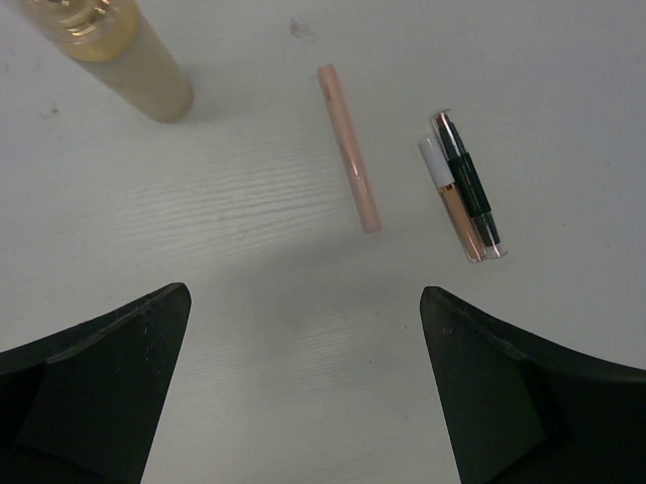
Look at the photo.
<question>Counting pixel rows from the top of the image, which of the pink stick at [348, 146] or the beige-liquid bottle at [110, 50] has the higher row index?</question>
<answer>the pink stick</answer>
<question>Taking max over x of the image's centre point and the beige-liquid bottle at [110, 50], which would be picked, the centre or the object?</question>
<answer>the centre</answer>
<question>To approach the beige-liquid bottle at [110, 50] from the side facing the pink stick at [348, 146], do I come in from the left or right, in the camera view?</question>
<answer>right</answer>
